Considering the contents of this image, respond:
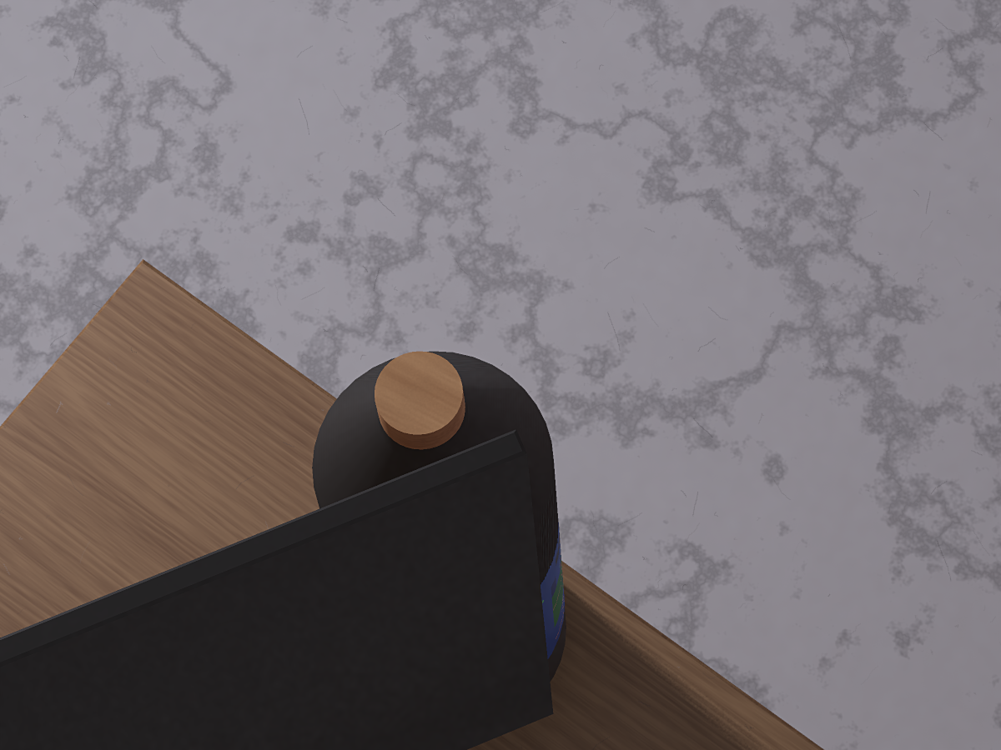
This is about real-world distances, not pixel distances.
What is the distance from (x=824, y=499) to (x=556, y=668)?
96.9cm

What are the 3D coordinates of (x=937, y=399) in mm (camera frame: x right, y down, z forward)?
(331, 19, 2255)

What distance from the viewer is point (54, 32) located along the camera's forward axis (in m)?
2.390

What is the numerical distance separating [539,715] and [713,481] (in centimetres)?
111.5

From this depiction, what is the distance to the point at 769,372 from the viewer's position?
2.268 meters

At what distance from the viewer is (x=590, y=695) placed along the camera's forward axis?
1286 millimetres

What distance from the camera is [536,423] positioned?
1076 millimetres

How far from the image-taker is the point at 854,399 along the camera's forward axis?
2258mm

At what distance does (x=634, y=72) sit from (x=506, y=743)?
1.154 meters

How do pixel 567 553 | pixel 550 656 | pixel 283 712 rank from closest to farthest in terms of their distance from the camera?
pixel 283 712 < pixel 550 656 < pixel 567 553

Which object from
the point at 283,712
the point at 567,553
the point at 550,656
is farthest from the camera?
the point at 567,553

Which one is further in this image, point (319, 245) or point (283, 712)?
point (319, 245)

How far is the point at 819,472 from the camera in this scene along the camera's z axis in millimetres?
2239

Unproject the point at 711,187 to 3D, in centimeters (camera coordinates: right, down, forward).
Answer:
(16.5, -14.7, 232.2)

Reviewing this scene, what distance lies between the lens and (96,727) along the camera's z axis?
91.7 cm

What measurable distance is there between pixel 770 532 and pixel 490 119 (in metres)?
0.402

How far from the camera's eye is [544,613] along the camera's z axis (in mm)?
1184

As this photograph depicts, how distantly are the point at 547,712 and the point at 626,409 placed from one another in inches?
44.63

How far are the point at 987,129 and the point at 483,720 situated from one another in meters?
1.321

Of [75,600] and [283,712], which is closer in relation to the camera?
[283,712]

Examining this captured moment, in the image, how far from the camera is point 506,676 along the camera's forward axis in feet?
3.483

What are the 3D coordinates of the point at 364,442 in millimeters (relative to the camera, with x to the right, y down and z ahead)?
(-47, 23, 1039)
